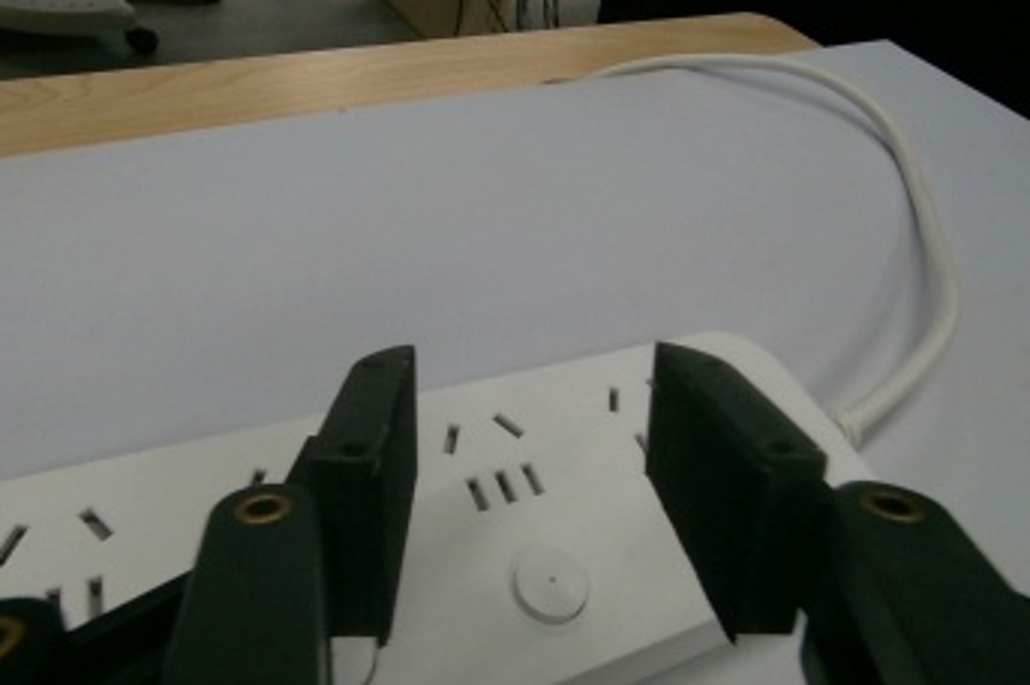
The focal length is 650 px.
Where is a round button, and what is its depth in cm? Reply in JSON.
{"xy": [551, 584], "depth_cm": 12.3}
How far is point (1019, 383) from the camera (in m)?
0.23
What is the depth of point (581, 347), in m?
0.21
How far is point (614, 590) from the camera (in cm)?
12.6
